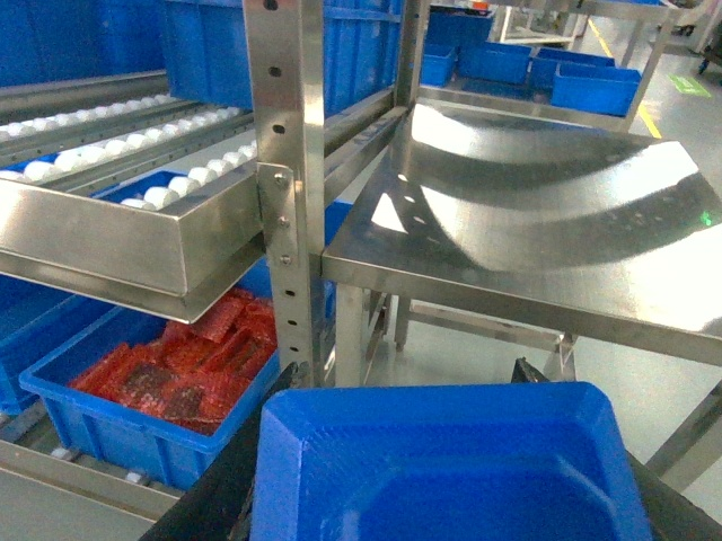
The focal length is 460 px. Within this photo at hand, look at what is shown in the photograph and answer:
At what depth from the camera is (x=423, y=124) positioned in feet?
3.023

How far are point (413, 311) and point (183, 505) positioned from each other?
1289 mm

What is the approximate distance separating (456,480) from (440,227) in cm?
56.1

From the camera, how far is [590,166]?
805 millimetres

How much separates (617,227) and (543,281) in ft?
0.670

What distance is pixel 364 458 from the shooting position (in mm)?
61

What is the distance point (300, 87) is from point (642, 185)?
63.4cm

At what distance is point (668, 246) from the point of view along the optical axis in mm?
604

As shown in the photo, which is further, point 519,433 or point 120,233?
point 120,233

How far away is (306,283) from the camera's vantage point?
20.38 inches

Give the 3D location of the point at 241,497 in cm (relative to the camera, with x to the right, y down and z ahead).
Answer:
(-1.9, 3.1, 6.5)

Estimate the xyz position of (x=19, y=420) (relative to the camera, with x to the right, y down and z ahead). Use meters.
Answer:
(-0.609, 0.242, 0.786)

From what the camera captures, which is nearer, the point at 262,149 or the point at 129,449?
the point at 262,149

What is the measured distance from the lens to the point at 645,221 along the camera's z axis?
65.7 cm

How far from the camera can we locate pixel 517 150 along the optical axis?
0.846 meters

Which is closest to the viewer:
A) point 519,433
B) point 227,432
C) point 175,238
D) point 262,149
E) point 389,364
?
point 519,433

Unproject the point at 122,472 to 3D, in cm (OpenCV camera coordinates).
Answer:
(-40.4, 31.1, 73.5)

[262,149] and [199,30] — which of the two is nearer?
[262,149]

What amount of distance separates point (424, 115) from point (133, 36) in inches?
23.52

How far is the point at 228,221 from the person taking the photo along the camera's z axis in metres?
0.403

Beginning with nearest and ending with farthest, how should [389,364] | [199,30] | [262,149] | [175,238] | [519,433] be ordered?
[519,433]
[175,238]
[262,149]
[199,30]
[389,364]

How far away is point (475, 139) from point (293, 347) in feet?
1.807

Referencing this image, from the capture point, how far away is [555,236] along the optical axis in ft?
1.986
